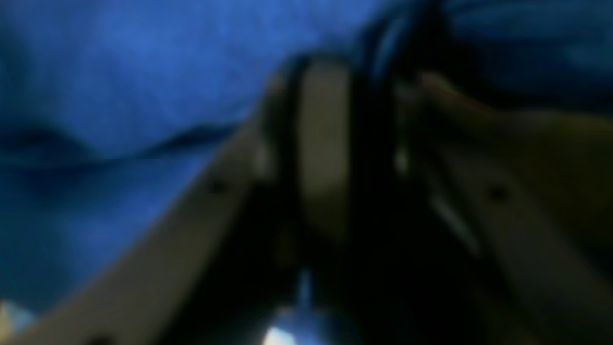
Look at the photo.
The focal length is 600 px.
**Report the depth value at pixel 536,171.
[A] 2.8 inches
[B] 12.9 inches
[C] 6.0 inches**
C

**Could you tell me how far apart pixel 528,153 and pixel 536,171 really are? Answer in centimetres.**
0.5 centimetres.

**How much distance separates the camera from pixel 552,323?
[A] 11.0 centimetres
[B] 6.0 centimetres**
B

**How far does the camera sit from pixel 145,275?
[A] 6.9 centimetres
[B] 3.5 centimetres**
A

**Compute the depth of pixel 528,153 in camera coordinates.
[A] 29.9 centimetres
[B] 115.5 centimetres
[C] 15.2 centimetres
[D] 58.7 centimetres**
C

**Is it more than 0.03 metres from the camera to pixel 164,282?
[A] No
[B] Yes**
B

